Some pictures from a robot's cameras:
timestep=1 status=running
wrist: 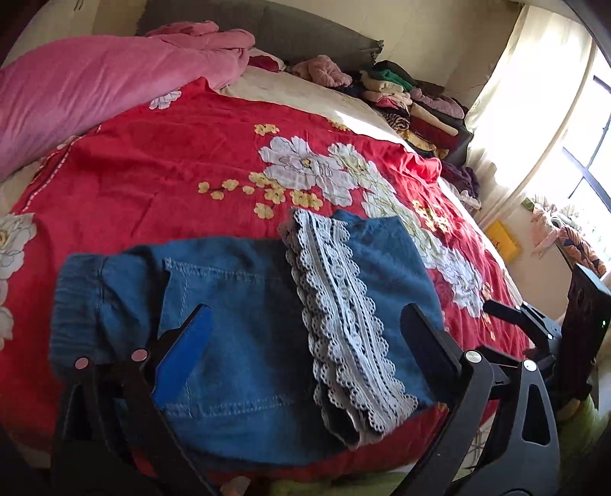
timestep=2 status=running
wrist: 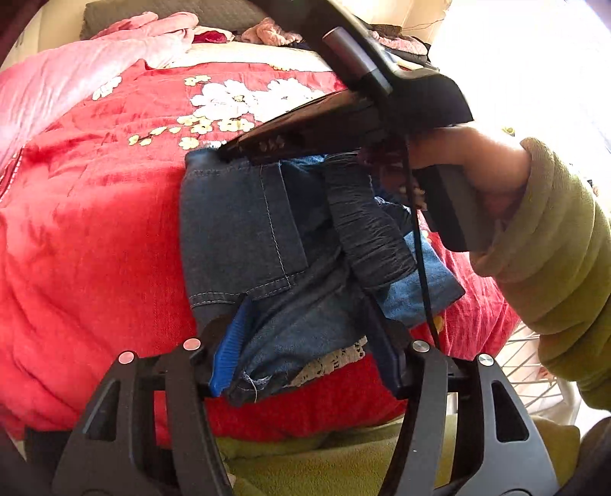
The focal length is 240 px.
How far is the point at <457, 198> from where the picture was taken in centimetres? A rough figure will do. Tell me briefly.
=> Estimated at 11 centimetres.
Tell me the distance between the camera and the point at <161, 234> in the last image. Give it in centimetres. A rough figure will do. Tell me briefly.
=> Roughly 14 centimetres from the viewpoint.
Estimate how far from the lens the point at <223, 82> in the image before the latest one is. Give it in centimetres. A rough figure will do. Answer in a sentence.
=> The point at <223, 82> in the image before the latest one sits about 60 centimetres away.
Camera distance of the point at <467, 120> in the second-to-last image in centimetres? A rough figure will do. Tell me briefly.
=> Looks like 154 centimetres.
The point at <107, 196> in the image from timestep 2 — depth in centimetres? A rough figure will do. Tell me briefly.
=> Approximately 15 centimetres.
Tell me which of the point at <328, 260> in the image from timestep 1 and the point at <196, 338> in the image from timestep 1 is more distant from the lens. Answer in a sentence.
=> I'd go with the point at <328, 260> in the image from timestep 1.
